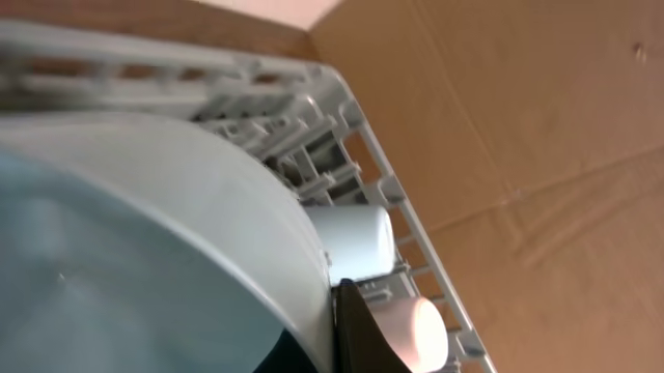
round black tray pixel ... not visible
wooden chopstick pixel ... no wooden chopstick in this image
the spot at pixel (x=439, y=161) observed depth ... 52 cm
